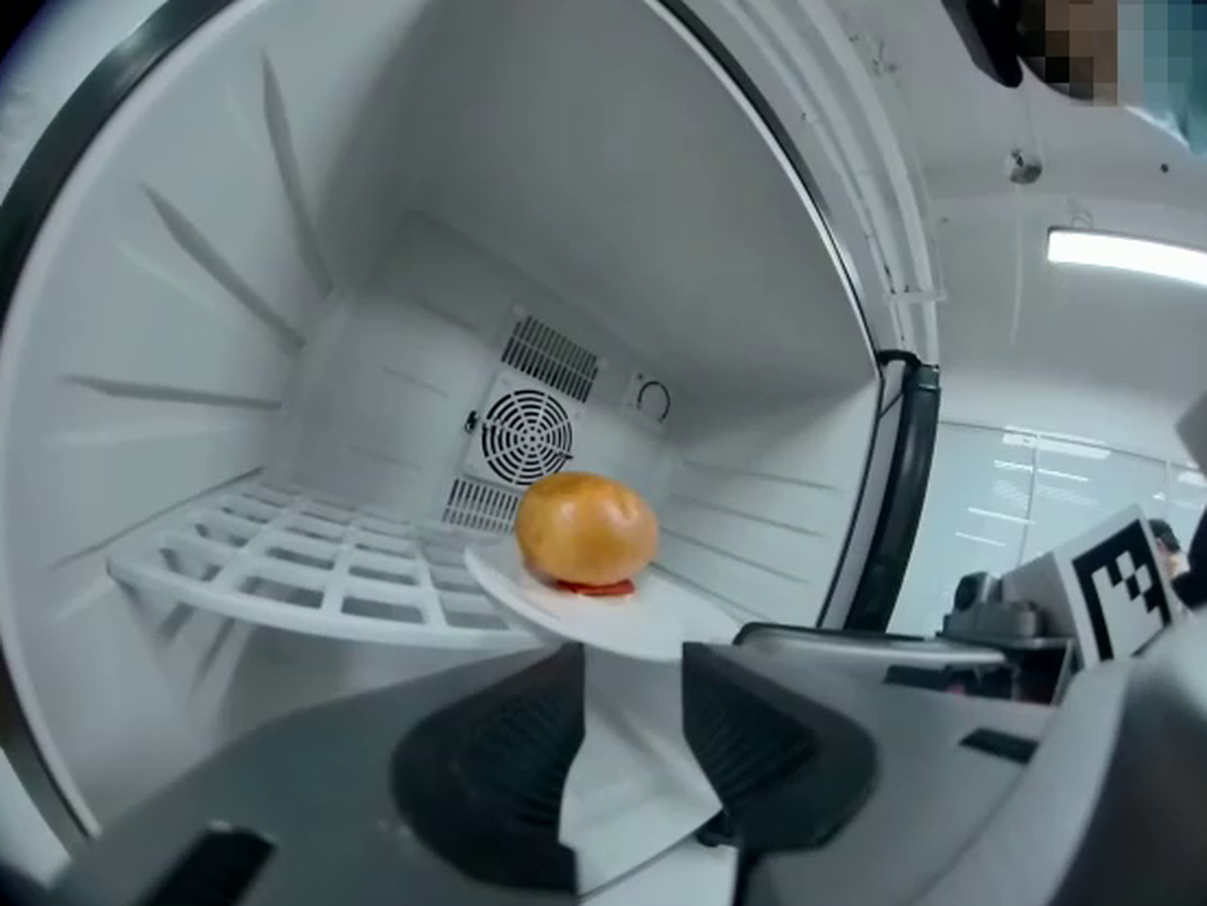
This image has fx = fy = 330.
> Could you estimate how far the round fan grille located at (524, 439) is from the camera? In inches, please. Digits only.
10.5
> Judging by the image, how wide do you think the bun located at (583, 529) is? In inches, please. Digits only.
2.5
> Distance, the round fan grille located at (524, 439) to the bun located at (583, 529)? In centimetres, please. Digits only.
15.9
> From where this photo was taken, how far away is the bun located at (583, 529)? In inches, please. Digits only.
5.4
